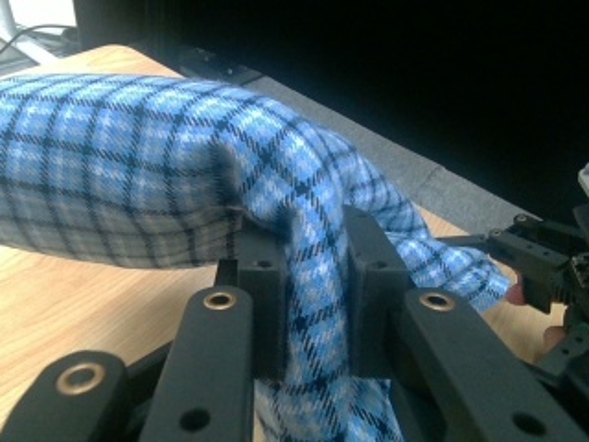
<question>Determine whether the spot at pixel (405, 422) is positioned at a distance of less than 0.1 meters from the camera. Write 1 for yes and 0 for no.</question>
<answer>1</answer>
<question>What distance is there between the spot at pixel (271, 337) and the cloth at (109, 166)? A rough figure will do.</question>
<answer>0.06 meters</answer>
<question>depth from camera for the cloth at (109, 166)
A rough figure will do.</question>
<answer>0.09 meters</answer>
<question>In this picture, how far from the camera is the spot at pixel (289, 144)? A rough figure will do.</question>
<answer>0.09 meters</answer>
